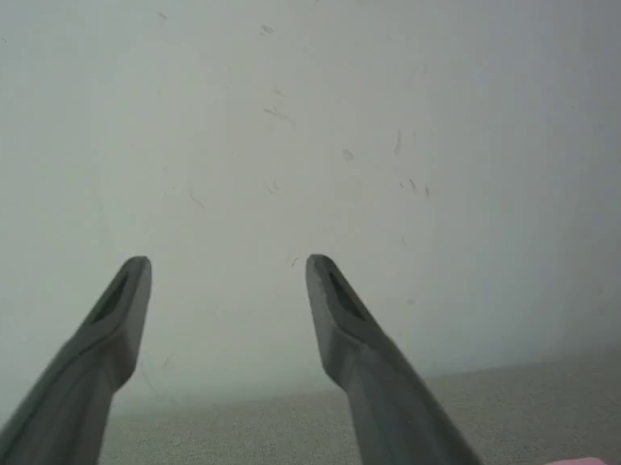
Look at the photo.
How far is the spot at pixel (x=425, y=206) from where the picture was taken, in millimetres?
525 millimetres
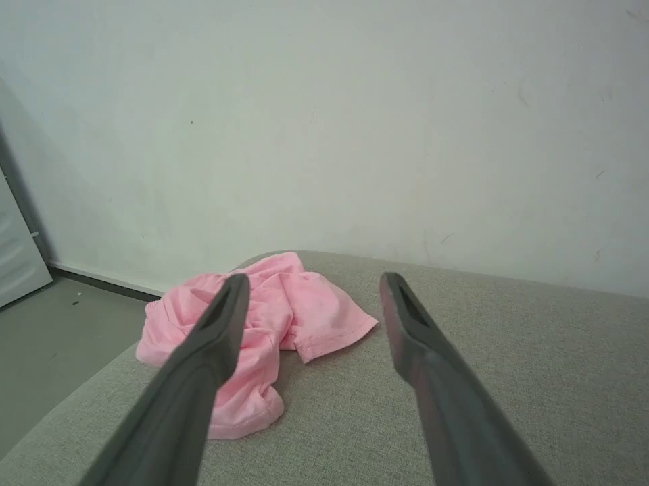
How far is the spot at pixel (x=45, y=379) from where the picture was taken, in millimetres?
815 millimetres
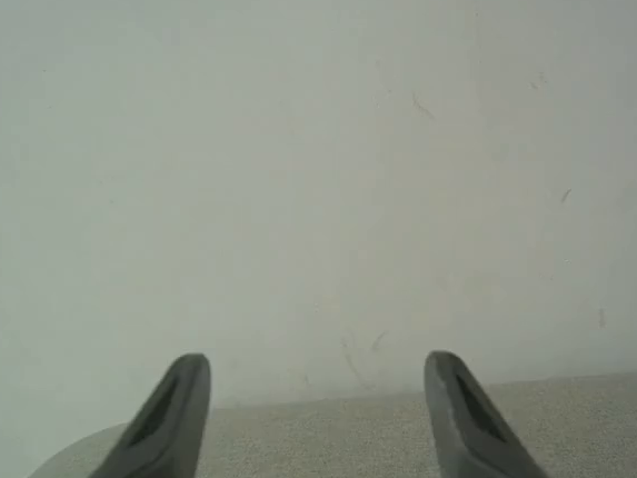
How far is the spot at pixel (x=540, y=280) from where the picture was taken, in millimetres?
519 millimetres
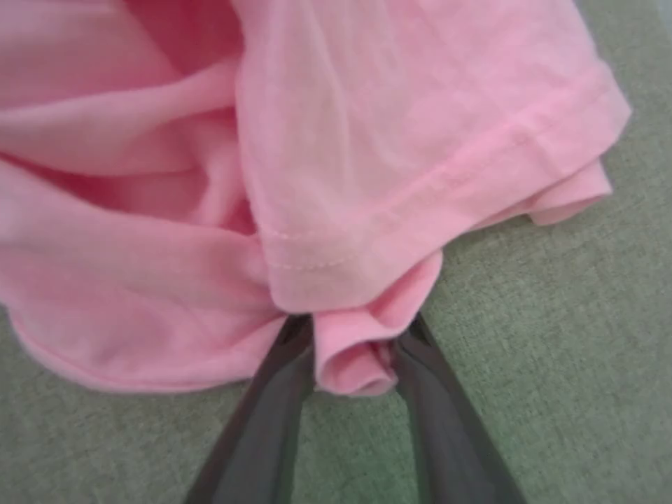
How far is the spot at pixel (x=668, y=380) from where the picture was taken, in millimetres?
119 millimetres
